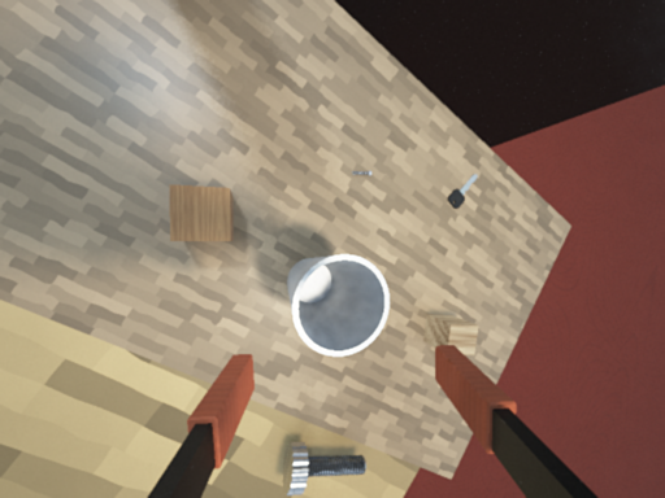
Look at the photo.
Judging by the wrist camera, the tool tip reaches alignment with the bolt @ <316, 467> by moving down.
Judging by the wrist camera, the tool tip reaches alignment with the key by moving up.
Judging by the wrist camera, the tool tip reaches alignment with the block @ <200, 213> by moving up.
